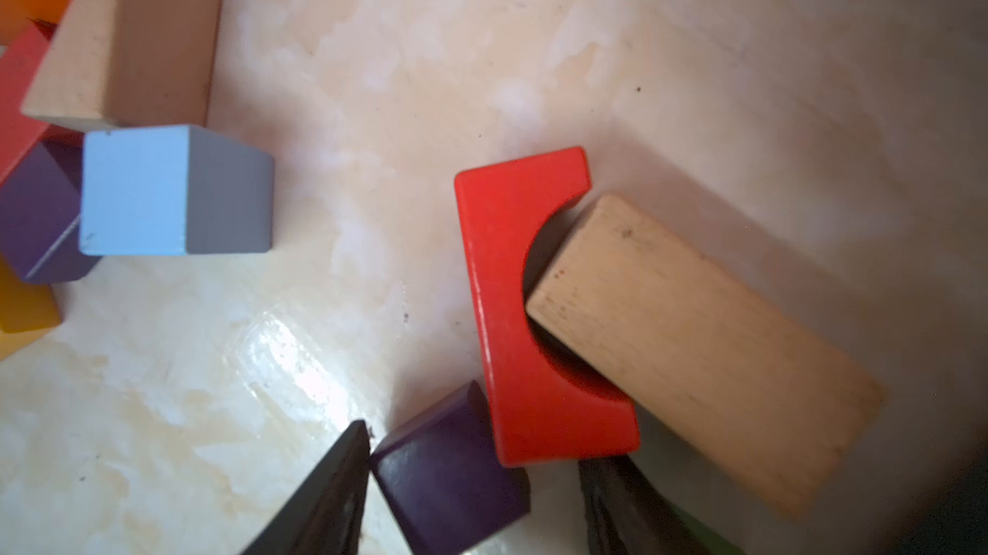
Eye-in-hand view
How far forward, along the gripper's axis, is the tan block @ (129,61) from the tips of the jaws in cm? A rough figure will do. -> 4 cm
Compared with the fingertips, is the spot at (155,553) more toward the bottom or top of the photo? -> Bottom
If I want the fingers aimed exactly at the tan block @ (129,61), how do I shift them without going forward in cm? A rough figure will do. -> Left: 9 cm, then up: 8 cm
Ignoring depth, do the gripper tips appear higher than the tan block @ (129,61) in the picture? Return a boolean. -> False
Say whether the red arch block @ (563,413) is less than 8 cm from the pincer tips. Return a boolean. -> True
